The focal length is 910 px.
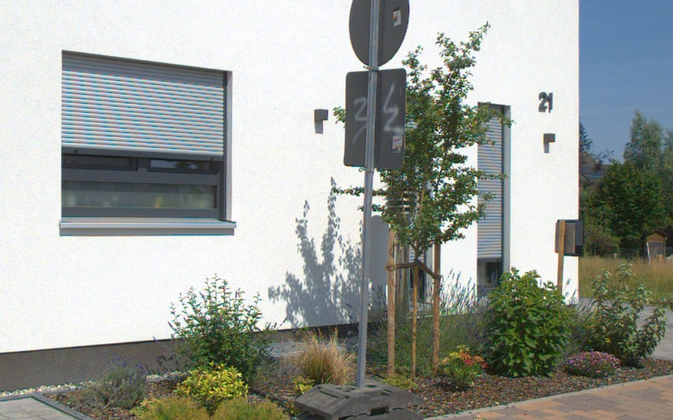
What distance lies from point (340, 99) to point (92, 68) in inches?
106

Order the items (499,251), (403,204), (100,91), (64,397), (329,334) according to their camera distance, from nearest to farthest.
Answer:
(64,397) < (100,91) < (403,204) < (329,334) < (499,251)

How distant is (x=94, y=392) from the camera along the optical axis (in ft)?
21.9

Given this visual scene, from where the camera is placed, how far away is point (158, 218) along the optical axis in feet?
26.8

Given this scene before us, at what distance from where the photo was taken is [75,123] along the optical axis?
7.63m

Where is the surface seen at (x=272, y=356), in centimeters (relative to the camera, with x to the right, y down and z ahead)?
(-52, 114, 738)

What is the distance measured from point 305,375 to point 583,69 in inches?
249

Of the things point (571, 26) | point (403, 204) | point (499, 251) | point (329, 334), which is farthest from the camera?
point (571, 26)

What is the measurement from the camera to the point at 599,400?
24.2ft

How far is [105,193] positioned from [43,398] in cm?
185

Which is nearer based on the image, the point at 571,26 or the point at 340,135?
the point at 340,135

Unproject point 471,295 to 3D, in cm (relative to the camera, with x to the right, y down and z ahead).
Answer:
(129, 78, 874)

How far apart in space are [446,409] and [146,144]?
3.42 m

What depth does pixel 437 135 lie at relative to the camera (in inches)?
326

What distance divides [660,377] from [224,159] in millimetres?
4464

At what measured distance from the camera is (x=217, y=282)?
325 inches

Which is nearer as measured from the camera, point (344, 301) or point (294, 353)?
point (294, 353)

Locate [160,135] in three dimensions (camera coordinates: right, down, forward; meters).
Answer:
(-1.59, -0.64, 8.14)

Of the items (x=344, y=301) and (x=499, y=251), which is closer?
(x=344, y=301)

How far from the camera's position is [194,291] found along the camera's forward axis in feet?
26.9

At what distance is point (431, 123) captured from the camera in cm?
767

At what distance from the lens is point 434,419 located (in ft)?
21.6

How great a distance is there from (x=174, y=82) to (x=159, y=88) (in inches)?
7.4
